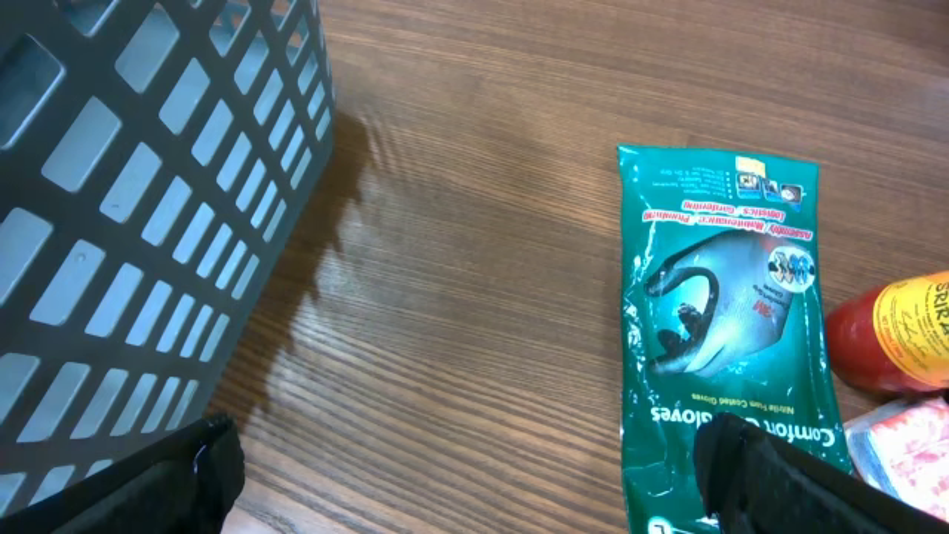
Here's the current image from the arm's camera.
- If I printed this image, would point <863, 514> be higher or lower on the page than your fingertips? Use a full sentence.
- Point <863, 514> is lower in the image.
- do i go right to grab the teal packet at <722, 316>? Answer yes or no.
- Yes
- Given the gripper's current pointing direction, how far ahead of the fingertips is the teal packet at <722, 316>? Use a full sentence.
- The approach-axis offset between the TCP and the teal packet at <722, 316> is 185 millimetres.
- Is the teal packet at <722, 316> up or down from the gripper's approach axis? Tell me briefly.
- You'd move down.
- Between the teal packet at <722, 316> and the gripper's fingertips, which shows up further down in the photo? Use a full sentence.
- The gripper's fingertips are further down in the photo.
